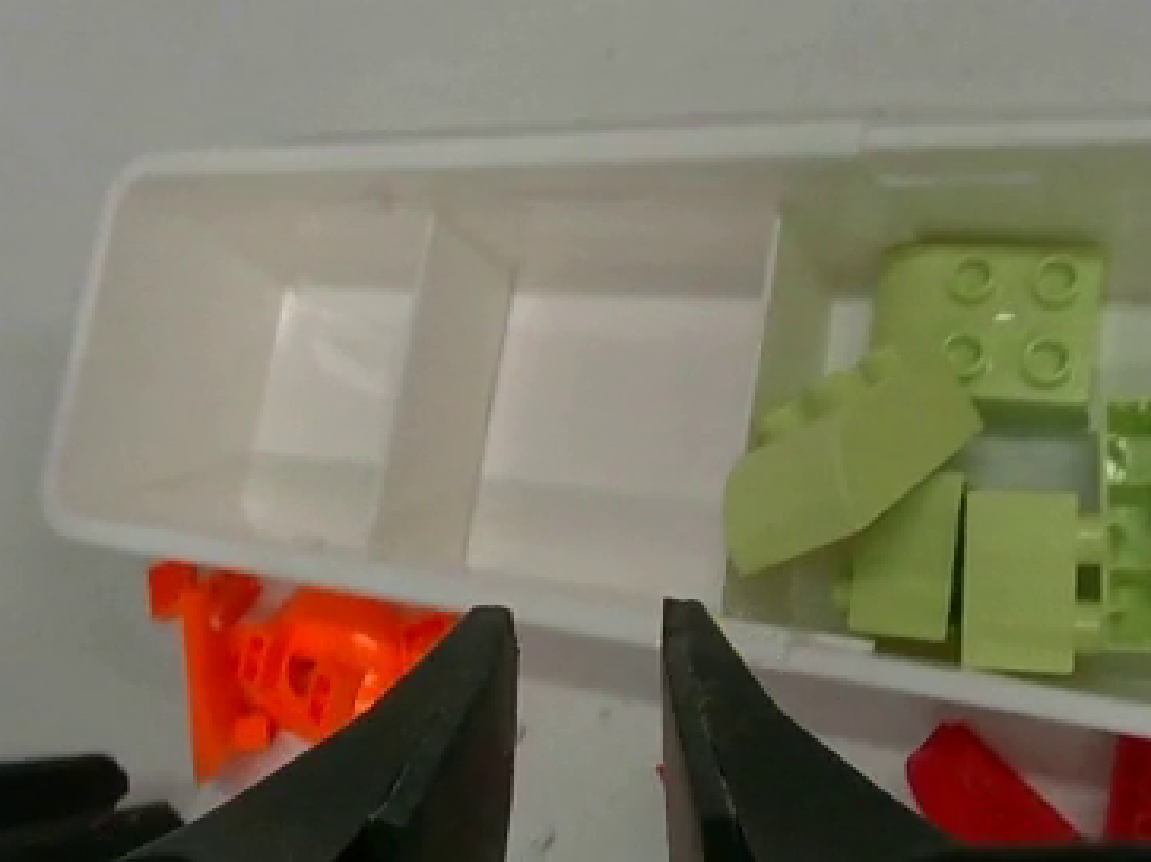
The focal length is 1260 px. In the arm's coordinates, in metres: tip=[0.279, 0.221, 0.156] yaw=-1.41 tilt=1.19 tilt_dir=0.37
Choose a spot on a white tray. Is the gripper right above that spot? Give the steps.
White tray: at (451, 372)
Spot straight below the gripper: (905, 706)
Error right in the picture ≈ -0.097 m
Error up in the picture ≈ 0.082 m
Picture right, in the arm's axes = (cos(yaw), sin(yaw)) = (cos(-1.41), sin(-1.41)) = (0.160, -0.987)
Picture up, in the arm's axes = (-sin(yaw), cos(yaw)) = (0.987, 0.160)
Move = error right * picture right + error up * picture up = -0.097 * (0.160, -0.987) + 0.082 * (0.987, 0.160) = (0.065, 0.109) m
Goal = tip + move = (0.279, 0.221) + (0.065, 0.109) = (0.344, 0.330) m
Length of the move = sqrt(0.065^2 + 0.109^2) = 0.127 m
Lined up (within 0.02 m)? 0.127 >= 0.02, so no
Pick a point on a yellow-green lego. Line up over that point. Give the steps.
Yellow-green lego: at (1009, 308)
Spot straight below the gripper: (905, 706)
Error right in the picture ≈ 0.034 m
Error up in the picture ≈ 0.073 m
Picture right, in the arm's axes = (cos(yaw), sin(yaw)) = (cos(-1.41), sin(-1.41)) = (0.160, -0.987)
Picture up, in the arm's axes = (-sin(yaw), cos(yaw)) = (0.987, 0.160)
Move = error right * picture right + error up * picture up = 0.034 * (0.160, -0.987) + 0.073 * (0.987, 0.160) = (0.077, -0.022) m
Goal = tip + move = (0.279, 0.221) + (0.077, -0.022) = (0.356, 0.199) m
Length of the move = sqrt(0.077^2 + (-0.022)^2) = 0.080 m
Lined up before moving (within 0.02 m)? 0.080 >= 0.02, so no
